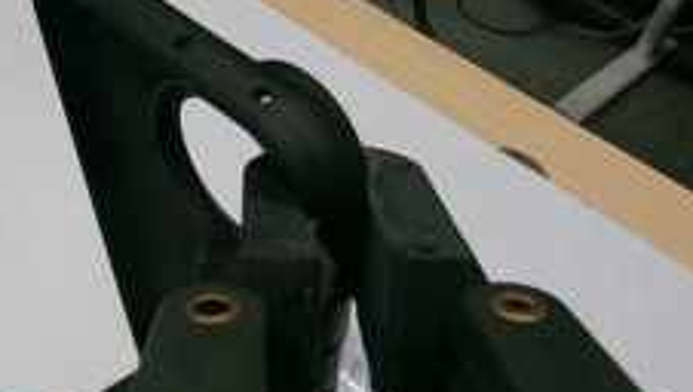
Looking at this photo, is the surface at (387, 301) farther from the camera than the surface at (194, 111)?
No.
Give the depth of the surface at (553, 326) relative to the camera. Measure in mm. Digits only.
69
Could you estimate how far the surface at (283, 326) is from the camera, in mm? Digits only.
79
the depth at the surface at (479, 32), in mm? Digits only.
1707
Could you tell me how far apart the surface at (553, 326) and the surface at (1, 166) really are, in mm? Digits only.
387
Depth of the surface at (645, 359) from the viewer, in mm? Digits only.
363
